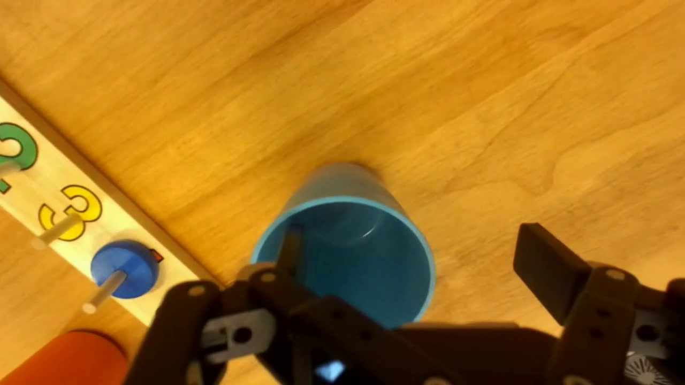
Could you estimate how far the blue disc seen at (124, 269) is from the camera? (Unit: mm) 233 mm
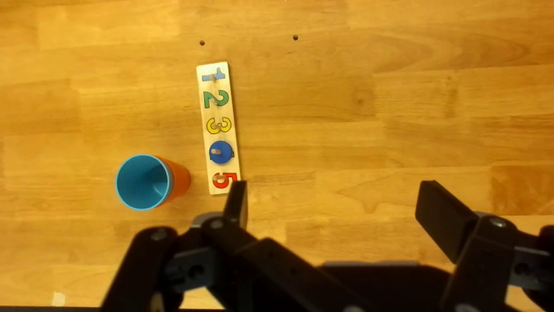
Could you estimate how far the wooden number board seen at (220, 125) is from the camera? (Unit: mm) 530 mm
